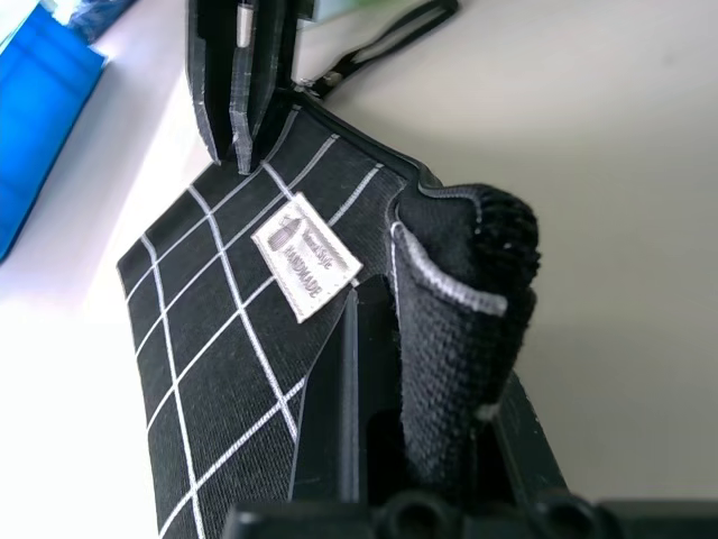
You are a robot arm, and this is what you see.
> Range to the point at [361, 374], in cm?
around 6.2 cm
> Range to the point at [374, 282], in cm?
around 9.1 cm
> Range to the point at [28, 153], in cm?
around 38.0 cm
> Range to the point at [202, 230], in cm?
around 17.1 cm
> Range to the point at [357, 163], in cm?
around 14.3 cm
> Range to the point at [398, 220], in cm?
around 6.2 cm
